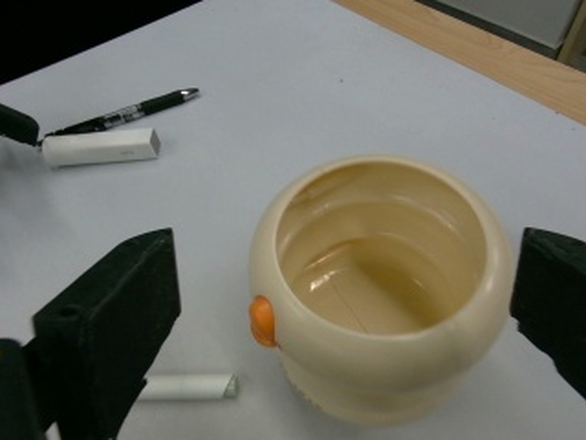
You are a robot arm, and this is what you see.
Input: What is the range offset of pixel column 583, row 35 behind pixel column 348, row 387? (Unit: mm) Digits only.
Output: 1069
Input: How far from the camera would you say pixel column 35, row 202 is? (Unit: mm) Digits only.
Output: 320
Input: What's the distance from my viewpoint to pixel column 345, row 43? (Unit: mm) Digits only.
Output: 406
